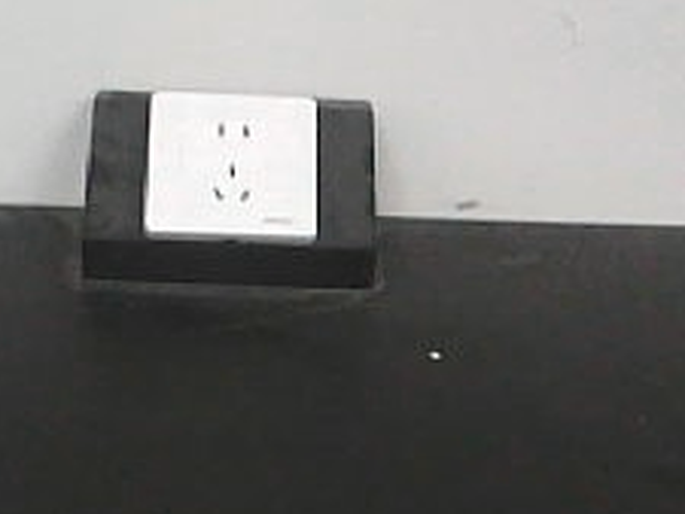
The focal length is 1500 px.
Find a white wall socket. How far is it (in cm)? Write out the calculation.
Position in the image: (232, 159)
Edges: (149, 163), (316, 170)
Size in pixels = √((316 − 149)² + (170 − 163)²) = 167 px
Real size ≈ 8.5 cm
Distance from the camera = focal length × real size / size in pixels = 1500 × 8.5 / 167 = 76.3 cm
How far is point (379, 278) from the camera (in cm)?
77.3
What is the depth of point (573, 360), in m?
0.711
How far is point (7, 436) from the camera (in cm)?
63.1
